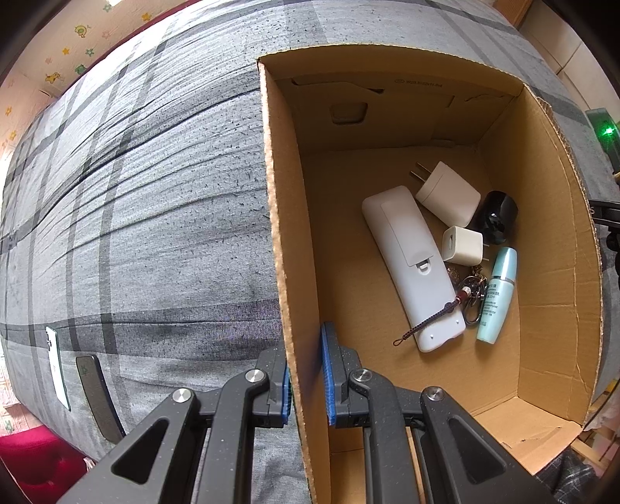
**Question:** How far away from the viewer does the spot at (481, 409) sit, in cm? Roughly is fine. Spell it out.
**Answer:** sixteen centimetres

**Question:** So how far away from us is the spot at (347, 166) in this picture, in cm? Roughly is fine. Spell it out.
**Answer:** twenty centimetres

**Question:** what depth is the spot at (426, 226) at
I need it in cm. Roughly is fine. Spell it out.
**Answer:** seventeen centimetres

**Question:** Which is nearest the camera out of the spot at (474, 362) and the spot at (263, 90)?
**Answer:** the spot at (263, 90)

**Question:** Work out how far the spot at (483, 172) is from the spot at (263, 90). I need it in cm. Roughly is fine. Spell it out.
**Answer:** twenty-three centimetres

